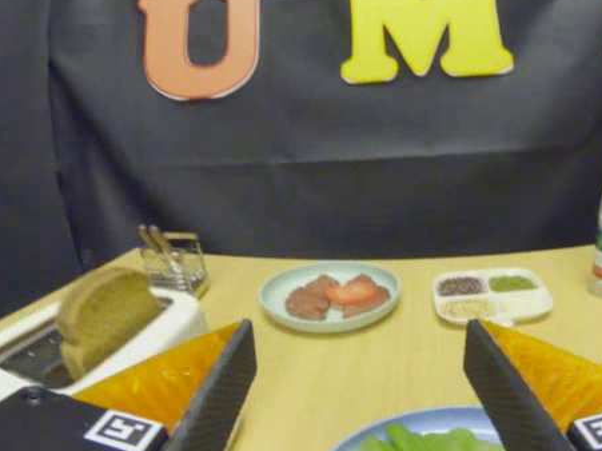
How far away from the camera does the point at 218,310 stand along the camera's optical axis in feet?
2.145

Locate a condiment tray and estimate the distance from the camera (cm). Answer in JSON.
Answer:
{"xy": [494, 295], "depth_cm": 56.9}

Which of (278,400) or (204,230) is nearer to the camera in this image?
(278,400)

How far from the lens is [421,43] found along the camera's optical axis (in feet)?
2.505

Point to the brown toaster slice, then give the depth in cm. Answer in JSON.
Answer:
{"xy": [103, 314], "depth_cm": 24.8}

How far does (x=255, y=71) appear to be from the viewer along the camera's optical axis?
33.71 inches

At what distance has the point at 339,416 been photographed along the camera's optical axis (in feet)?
1.296

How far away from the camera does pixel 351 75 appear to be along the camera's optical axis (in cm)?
81.9

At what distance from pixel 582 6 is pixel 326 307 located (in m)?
0.837

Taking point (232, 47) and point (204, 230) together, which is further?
point (204, 230)

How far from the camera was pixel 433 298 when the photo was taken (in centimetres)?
60.1

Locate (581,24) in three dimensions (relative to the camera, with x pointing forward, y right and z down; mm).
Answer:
(649, 571, -451)

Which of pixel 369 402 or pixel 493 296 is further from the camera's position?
pixel 493 296

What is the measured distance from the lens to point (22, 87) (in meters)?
0.822

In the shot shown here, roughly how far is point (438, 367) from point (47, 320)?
0.395m

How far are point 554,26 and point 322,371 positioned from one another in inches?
32.99

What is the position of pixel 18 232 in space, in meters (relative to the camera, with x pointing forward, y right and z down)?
(0.868, -0.684, 0.066)

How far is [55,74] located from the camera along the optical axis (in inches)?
34.95

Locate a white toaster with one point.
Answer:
(40, 350)

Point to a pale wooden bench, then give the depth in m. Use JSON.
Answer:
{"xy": [361, 378], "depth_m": 0.457}

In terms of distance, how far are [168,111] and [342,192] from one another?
1.448ft
